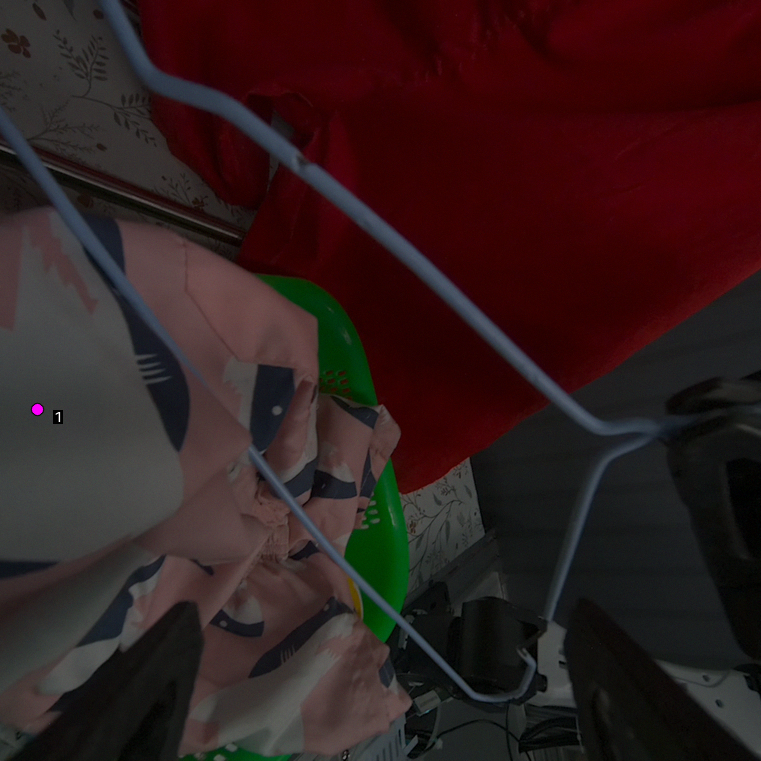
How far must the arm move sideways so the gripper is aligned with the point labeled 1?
78 mm left
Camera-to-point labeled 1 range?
97 mm
